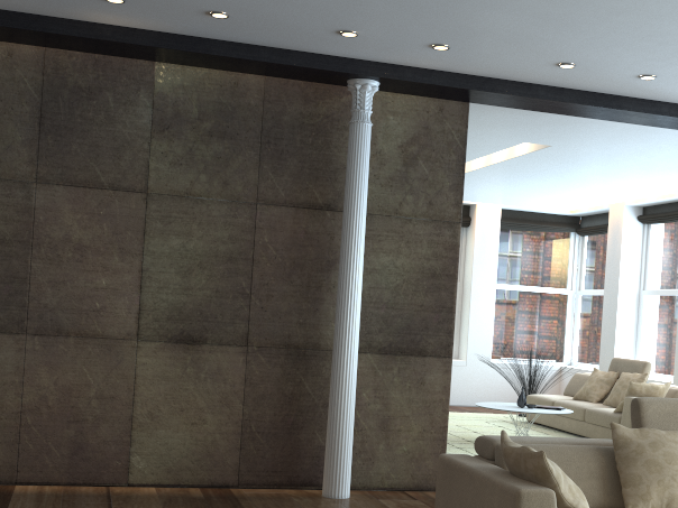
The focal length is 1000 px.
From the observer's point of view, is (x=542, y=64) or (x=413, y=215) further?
(x=413, y=215)

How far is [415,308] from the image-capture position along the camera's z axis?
729 cm

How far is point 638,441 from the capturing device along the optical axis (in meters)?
4.90

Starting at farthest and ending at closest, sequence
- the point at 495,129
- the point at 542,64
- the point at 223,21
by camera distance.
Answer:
1. the point at 495,129
2. the point at 542,64
3. the point at 223,21

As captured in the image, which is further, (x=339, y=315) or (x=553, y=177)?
(x=553, y=177)

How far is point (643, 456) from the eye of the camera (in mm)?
4836

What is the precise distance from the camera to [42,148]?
21.9ft

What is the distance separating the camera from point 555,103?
7.24 meters

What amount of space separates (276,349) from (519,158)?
14.5 ft

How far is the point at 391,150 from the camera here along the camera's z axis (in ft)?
23.9

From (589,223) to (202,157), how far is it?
31.0 ft

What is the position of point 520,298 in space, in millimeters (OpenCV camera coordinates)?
(2782, 690, 15185)

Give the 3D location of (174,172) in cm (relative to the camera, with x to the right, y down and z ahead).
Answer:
(-112, -56, 689)

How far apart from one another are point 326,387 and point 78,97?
2.61m

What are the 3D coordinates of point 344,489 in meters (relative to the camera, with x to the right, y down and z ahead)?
(0.03, 1.63, 6.79)

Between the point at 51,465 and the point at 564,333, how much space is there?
33.7 ft

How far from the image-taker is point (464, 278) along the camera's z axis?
14.9 metres

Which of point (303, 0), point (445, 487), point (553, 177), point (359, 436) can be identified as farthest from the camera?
point (553, 177)

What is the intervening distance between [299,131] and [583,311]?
9.14 meters

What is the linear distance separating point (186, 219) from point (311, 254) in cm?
91

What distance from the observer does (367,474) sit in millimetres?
7151

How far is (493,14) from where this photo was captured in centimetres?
560

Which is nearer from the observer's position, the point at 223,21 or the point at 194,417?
the point at 223,21
